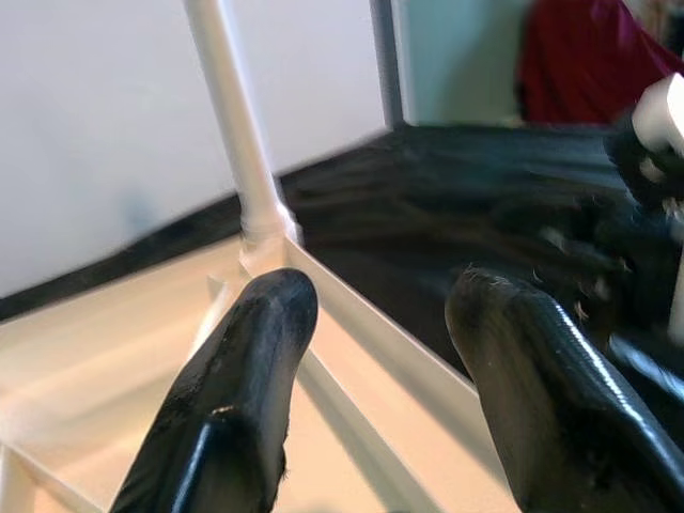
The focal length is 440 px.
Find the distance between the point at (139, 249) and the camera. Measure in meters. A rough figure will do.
Roughly 0.57 meters.
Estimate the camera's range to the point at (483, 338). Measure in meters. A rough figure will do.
Looks like 0.08 meters.
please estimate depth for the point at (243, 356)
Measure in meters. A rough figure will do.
I'd estimate 0.06 meters.
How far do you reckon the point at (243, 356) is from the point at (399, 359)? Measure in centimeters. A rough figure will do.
Just about 21 centimeters.
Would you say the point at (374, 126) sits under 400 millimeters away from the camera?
no
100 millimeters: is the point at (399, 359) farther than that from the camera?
yes
